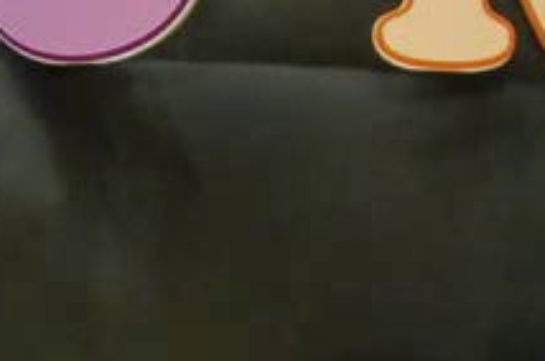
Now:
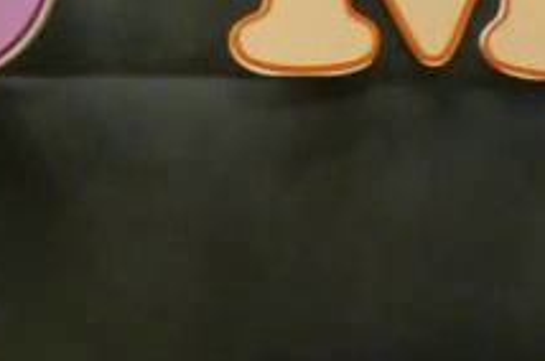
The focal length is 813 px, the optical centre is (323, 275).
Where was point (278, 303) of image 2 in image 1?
[410, 292]
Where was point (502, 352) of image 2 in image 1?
out of view
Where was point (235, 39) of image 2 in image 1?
[377, 33]
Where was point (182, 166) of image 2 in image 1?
[321, 155]
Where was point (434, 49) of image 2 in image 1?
out of view
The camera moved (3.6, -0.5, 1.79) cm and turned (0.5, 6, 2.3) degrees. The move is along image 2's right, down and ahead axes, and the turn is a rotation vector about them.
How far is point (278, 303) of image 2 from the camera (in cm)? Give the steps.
Match in image 1: (410, 292)
Lens distortion: small
With the camera's turn undone = (410, 292) rotated by (-0.5, -6, -2.3) degrees = (325, 297)
Shift in x = 325 - 278 = 47 px
Pixels from centre = 325 - 323 = 2 px
Depth = (focal length · move right - pixels from centre · move ahead) / shift = (813 · 3.6 - 2 · 1.79) / 47 = (2926.8 - 3.58) / 47 = 2923.22 / 47 = 62.2 cm
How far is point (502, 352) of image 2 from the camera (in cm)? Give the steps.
Match in image 1: out of view, so can't triangulate
Estimated depth ≈ 65.4 cm
